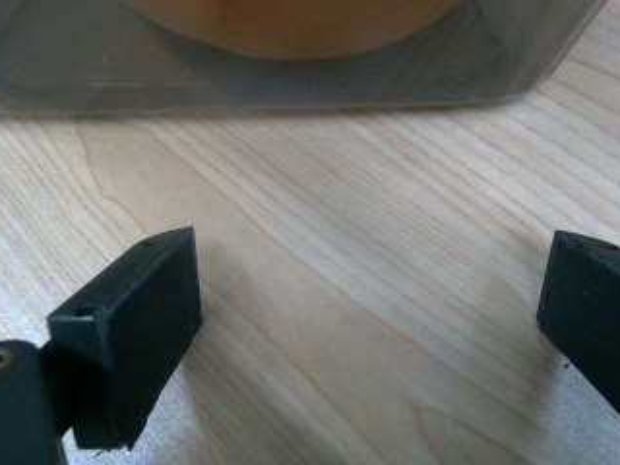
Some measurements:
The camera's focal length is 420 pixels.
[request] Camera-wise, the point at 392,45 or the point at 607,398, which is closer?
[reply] point at 607,398
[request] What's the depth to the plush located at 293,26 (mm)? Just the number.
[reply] 99
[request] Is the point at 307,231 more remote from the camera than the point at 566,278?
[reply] yep
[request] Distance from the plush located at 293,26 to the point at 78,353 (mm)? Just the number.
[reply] 81
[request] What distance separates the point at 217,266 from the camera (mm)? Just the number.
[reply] 108
